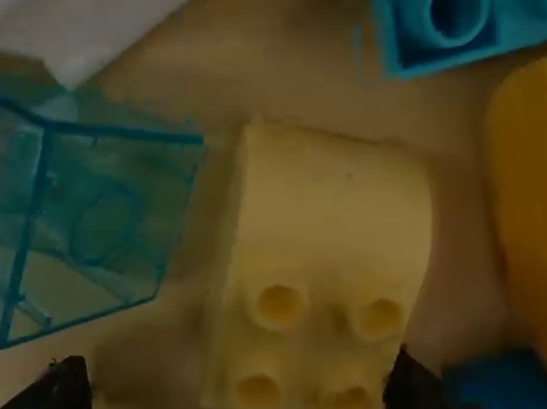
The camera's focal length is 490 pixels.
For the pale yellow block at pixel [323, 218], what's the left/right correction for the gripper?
0.5in right
